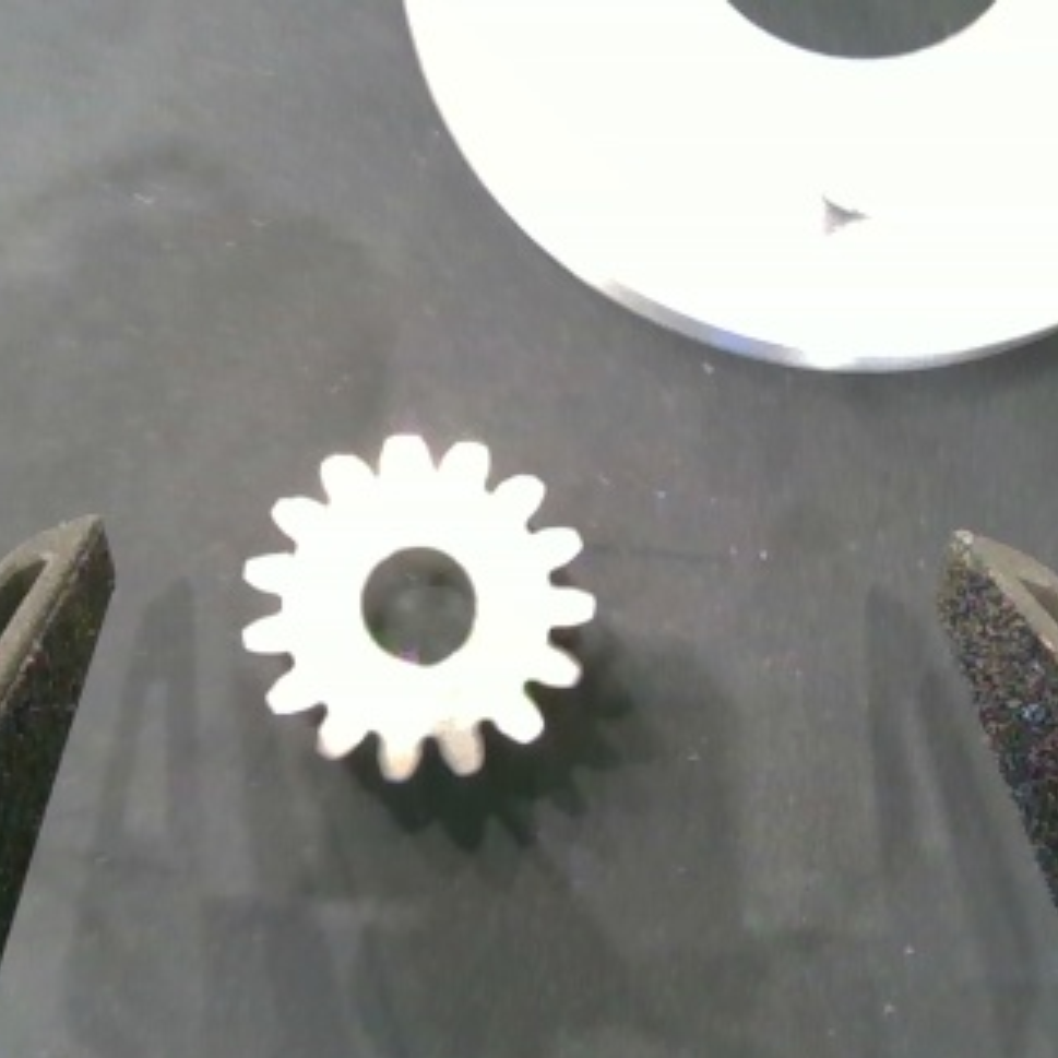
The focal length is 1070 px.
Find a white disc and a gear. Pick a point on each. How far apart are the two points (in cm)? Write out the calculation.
White disc: pixel (853, 214), depth ≈ 14.4 cm
Gear: pixel (411, 506), depth ≈ 13.2 cm
Offset across the image ≈ 7.2 cm
Depth offset = 14.4 − 13.2 = 1.2 cm
Straight-line distance = √(offset across the image² + depth offset²) = √(7.2² + 1.2²) = 7.3 cm
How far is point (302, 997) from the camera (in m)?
0.15
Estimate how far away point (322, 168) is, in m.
0.17
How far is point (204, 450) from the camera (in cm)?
16.0
